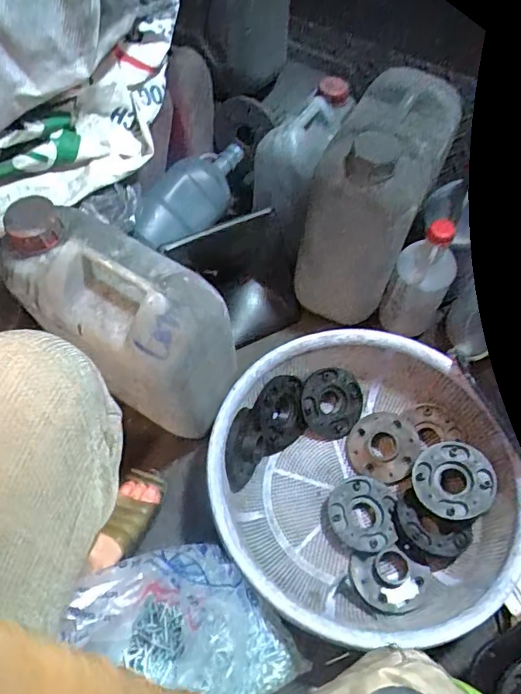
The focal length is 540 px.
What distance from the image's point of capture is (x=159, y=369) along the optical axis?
20.54 inches

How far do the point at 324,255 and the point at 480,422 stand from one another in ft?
0.992

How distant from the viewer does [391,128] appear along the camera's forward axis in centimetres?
64.1

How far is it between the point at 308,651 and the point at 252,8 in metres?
0.905

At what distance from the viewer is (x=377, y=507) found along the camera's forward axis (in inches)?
27.47

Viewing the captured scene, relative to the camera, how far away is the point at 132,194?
701 mm

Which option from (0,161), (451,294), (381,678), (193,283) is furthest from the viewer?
(451,294)

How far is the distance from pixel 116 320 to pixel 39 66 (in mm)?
273

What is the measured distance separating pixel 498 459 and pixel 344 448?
198 mm

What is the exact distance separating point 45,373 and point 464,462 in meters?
0.547

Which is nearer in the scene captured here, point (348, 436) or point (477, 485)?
point (477, 485)

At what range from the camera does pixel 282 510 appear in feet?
2.349

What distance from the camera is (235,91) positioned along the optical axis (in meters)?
0.908

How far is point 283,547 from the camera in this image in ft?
2.263

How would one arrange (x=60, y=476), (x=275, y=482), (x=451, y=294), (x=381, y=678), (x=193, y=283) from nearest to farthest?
(x=60, y=476) → (x=381, y=678) → (x=193, y=283) → (x=275, y=482) → (x=451, y=294)

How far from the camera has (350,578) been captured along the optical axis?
0.663 metres

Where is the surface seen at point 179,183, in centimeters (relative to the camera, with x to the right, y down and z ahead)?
(-12.9, -26.0, 85.5)

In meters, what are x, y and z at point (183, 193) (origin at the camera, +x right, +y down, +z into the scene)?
(-0.125, -0.249, 0.867)

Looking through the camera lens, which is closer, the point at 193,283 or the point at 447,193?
the point at 193,283

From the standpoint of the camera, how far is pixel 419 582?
2.162 ft

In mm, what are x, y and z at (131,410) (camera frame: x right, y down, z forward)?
(-181, 90, 751)

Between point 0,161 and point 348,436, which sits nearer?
point 0,161

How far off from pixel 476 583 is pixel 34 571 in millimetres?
518
